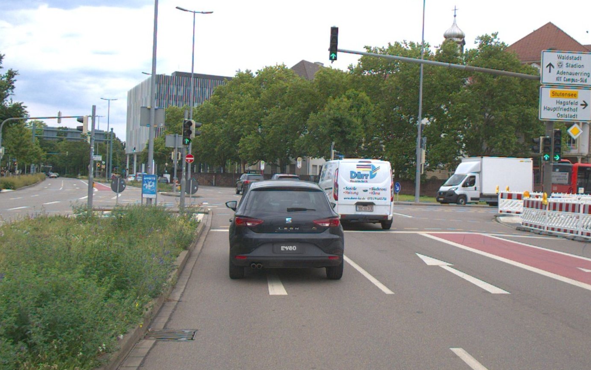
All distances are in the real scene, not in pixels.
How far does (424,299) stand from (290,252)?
6.21ft

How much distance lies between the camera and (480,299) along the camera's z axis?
915 cm

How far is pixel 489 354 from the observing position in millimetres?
6301

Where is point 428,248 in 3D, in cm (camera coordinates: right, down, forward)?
(300, 136, 1561)

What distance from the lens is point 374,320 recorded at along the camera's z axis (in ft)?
25.4

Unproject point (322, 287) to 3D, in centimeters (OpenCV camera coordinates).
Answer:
(38, 139, 987)

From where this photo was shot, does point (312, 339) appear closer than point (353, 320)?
Yes

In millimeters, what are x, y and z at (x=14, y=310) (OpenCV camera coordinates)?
(-2047, 868, 5081)

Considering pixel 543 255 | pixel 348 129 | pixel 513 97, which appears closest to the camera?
pixel 543 255

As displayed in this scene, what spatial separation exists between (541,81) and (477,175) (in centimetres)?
2142

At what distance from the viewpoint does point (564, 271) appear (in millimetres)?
12051

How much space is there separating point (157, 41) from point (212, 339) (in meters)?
22.2

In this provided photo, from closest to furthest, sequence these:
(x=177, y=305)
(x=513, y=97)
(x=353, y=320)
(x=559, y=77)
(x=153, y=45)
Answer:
(x=353, y=320), (x=177, y=305), (x=559, y=77), (x=153, y=45), (x=513, y=97)

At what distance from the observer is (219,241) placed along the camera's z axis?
1656cm

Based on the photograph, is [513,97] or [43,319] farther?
[513,97]

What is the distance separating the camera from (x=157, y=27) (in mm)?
27441

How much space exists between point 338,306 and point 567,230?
580 inches

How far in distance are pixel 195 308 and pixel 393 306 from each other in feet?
7.97

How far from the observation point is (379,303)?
8.83 meters

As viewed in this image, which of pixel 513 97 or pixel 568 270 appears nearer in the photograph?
pixel 568 270

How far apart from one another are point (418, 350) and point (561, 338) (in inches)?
64.4

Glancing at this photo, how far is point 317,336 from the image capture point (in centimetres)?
695

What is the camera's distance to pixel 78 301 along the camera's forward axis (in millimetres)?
5346
